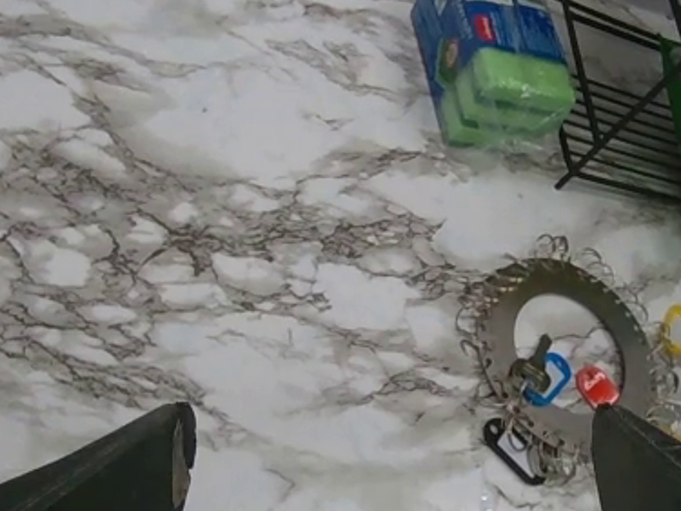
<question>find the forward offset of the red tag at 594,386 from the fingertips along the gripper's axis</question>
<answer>It's 19.0cm.</answer>
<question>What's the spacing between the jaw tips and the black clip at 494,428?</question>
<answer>About 27.8cm straight-line.</answer>
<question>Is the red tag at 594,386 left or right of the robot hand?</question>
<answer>right</answer>
